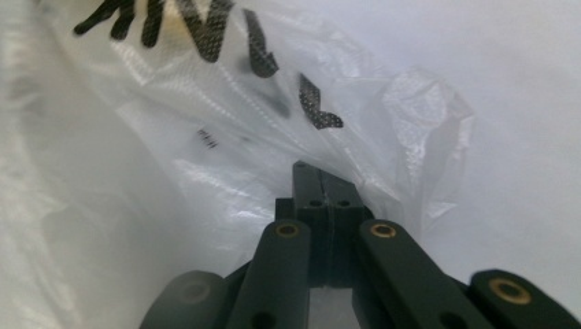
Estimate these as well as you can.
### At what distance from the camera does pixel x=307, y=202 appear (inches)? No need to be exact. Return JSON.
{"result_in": 3}

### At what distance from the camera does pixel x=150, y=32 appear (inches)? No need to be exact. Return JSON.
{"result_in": 6}

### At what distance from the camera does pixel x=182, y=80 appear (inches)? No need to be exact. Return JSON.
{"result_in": 6}

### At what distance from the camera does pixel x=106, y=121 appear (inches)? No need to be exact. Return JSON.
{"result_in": 6}

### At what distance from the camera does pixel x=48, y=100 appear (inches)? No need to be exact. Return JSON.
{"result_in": 6}

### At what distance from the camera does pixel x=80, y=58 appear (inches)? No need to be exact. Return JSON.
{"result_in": 6}

